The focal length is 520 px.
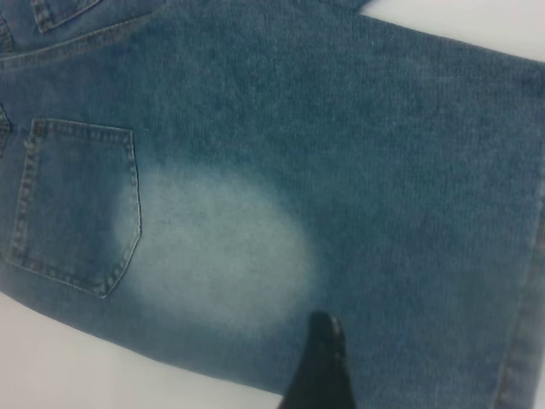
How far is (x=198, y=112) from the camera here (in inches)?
13.33

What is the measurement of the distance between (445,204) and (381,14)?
0.113 metres

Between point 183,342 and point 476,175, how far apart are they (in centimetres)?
20.6

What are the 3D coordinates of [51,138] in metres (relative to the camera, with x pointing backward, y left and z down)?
(-0.400, 0.165, -0.054)

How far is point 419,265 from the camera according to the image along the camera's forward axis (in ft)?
0.903

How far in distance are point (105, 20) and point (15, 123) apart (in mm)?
115

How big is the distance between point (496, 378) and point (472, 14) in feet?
0.609

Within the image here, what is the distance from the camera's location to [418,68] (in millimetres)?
283

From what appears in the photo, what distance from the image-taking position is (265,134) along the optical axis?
318 mm

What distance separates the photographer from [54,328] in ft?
1.295

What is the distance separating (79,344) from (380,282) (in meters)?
0.230

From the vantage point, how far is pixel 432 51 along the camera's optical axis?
281 mm

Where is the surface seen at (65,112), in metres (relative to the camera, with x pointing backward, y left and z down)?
(-0.394, 0.152, -0.073)

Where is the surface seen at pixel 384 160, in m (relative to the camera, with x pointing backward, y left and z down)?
(-0.286, -0.064, -0.027)

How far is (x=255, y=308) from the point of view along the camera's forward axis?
31.7cm

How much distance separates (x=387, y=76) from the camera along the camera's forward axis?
28.9 cm

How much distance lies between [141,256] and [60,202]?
86mm

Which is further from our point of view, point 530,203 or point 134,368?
point 134,368

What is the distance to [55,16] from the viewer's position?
40.7 cm

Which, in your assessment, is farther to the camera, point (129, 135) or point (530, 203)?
point (129, 135)
